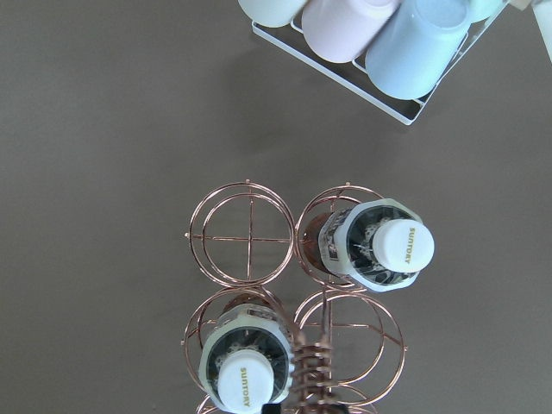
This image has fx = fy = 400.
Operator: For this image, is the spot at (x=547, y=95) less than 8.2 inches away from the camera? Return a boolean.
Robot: false
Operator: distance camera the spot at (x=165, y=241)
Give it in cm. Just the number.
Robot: 49.0
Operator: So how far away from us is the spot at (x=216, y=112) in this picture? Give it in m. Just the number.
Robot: 0.503
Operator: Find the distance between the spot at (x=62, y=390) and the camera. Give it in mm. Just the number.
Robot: 475
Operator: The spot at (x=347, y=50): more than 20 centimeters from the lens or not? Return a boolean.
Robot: true
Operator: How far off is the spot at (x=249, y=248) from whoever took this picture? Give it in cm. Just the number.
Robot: 48.4
